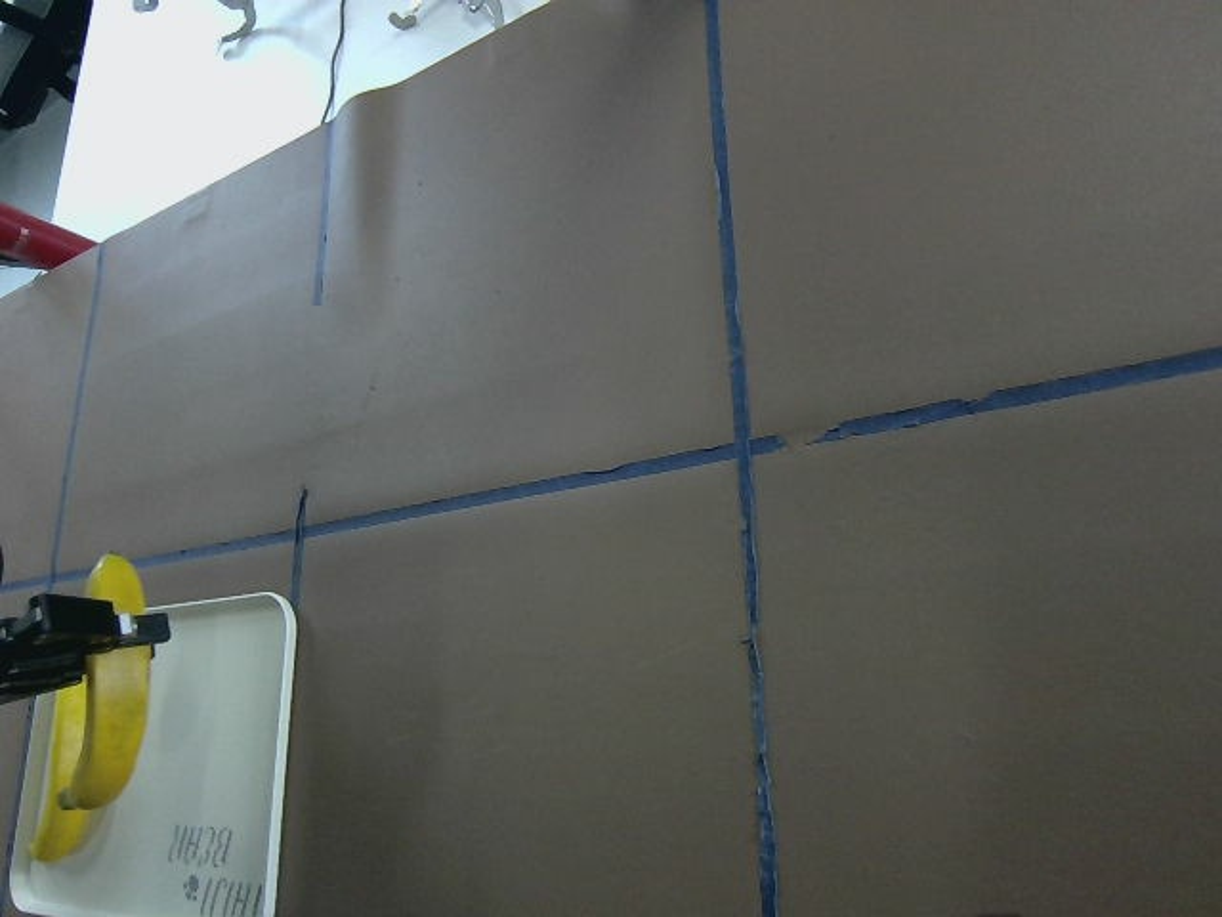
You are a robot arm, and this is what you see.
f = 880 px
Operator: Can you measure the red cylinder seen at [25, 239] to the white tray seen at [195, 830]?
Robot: 86.5 centimetres
